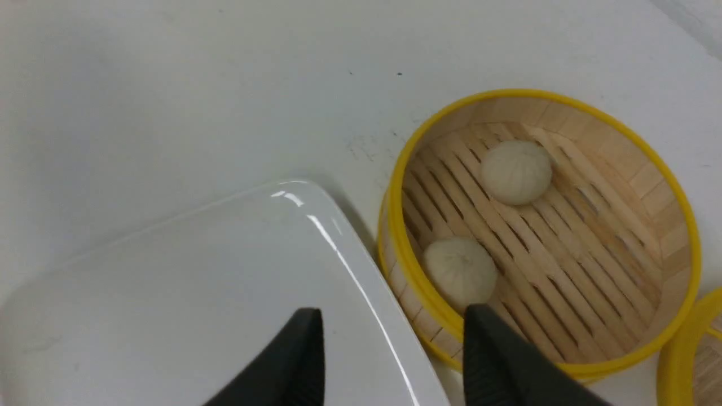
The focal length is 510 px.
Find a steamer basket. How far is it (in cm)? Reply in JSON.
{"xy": [593, 248], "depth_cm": 39.1}
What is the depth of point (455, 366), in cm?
35.2
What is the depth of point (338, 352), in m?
0.35
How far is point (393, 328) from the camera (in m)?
0.35
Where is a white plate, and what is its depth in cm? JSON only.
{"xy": [133, 330], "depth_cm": 34.7}
